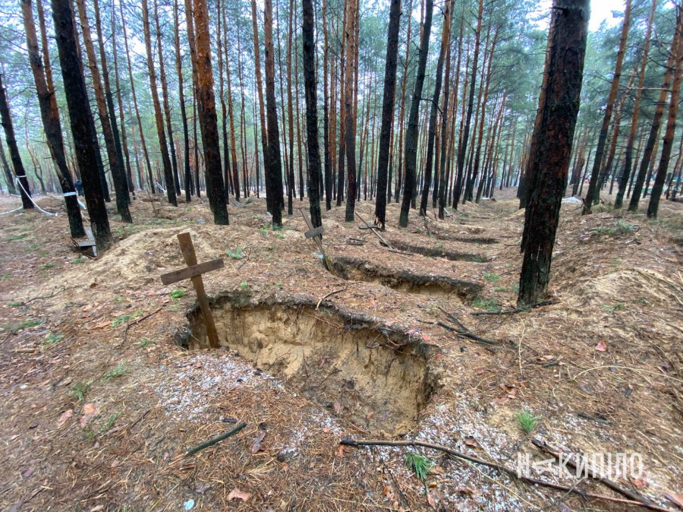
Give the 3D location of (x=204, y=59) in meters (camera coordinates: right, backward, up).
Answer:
(-3.84, -7.91, 5.52)

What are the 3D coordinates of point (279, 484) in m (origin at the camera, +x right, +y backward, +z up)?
(-0.49, -2.24, -1.81)

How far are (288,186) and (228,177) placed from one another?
871 cm

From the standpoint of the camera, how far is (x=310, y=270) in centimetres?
695

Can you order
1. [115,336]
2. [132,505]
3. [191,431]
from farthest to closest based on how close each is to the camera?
1. [115,336]
2. [191,431]
3. [132,505]

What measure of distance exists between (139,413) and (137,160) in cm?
3818

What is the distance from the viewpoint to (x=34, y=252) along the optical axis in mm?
7703

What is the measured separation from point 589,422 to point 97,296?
23.7ft

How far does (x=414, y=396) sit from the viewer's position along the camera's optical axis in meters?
4.17

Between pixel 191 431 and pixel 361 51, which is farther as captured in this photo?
pixel 361 51

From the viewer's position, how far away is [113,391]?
3.13m

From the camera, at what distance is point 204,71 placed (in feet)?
26.5

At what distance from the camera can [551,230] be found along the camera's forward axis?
415 centimetres

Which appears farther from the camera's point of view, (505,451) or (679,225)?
(679,225)

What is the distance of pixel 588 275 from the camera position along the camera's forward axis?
471 centimetres

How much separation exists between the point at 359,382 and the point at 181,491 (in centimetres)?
313

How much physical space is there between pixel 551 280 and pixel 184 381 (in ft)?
19.9

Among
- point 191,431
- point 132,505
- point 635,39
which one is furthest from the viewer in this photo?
point 635,39

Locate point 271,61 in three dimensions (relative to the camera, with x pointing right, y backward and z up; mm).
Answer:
(-2465, -9984, 6875)

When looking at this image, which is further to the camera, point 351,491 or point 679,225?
point 679,225

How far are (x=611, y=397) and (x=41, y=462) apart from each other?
209 inches

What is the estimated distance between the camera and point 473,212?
19859 millimetres

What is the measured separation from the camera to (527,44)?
18.8 m
